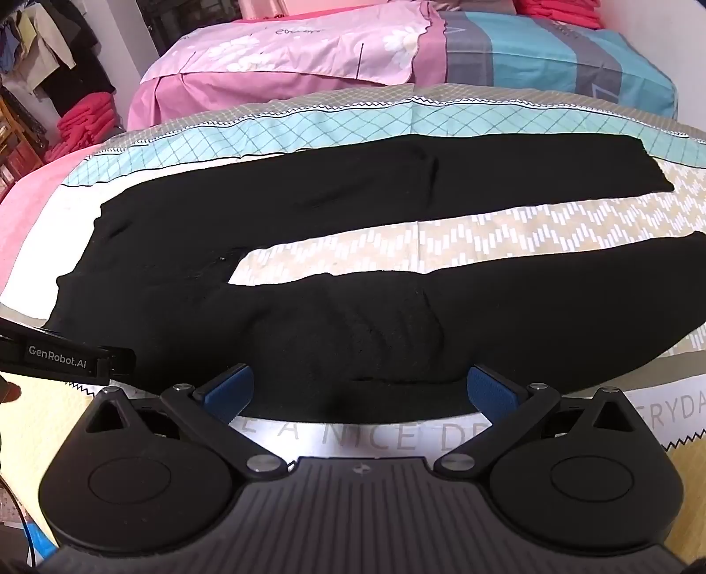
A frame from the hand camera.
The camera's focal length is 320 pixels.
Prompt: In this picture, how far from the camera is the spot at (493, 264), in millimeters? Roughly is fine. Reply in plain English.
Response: Depth: 244 millimeters.

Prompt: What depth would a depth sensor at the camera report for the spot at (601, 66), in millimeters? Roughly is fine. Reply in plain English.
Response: It's 581 millimeters away.

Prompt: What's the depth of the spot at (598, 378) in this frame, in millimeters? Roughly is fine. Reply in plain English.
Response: Depth: 185 millimeters.

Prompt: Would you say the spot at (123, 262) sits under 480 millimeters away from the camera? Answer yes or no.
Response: Yes

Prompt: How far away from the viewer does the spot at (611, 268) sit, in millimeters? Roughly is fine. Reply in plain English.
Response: It's roughly 222 millimeters from the lens.

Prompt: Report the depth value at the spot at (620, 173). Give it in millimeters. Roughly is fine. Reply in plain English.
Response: Its depth is about 272 millimeters.

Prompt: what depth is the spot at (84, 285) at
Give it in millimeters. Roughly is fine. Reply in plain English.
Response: It's about 280 millimeters away.

